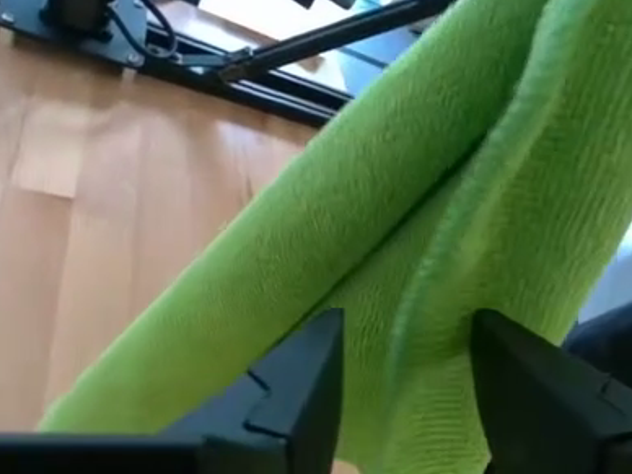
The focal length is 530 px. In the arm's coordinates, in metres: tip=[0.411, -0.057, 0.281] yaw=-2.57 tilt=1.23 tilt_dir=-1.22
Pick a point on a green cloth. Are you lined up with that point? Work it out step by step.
Green cloth: pixel (489, 202)
Where the gripper would land if lowered straight down: (410, 332)
Offset right in the picture ≈ 0.000 m
Offset up in the picture ≈ 0.011 m
Picture right, in the arm's axes = (cos(yaw), sin(yaw)) = (cos(-2.57), sin(-2.57)) = (-0.841, -0.541)
Picture up, in the arm's axes = (-sin(yaw), cos(yaw)) = (0.541, -0.841)
Move = offset right × picture right + offset up × picture up = 0.000 × (-0.841, -0.541) + 0.011 × (0.541, -0.841) = (0.006, -0.009) m
Target = tip + move = (0.411, -0.057) + (0.006, -0.009) = (0.417, -0.066) m
Length of the move = √(0.006² + (-0.009)²) = 0.011 m
Lined up (within 0.02 m)? 0.011 < 0.02, so yes
